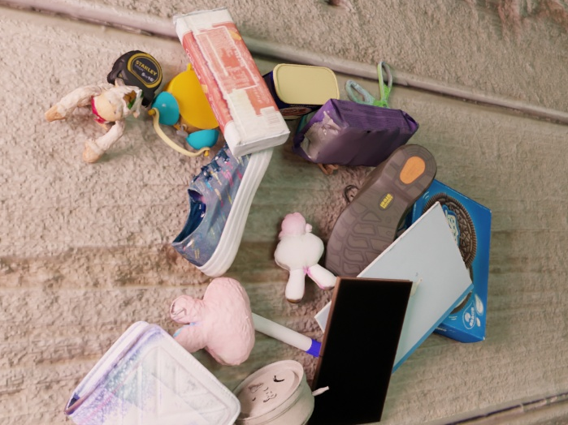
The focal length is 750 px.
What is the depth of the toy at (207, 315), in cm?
91.2
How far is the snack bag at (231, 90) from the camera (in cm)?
97.3
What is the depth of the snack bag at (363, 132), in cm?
111.4
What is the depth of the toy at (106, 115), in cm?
86.2
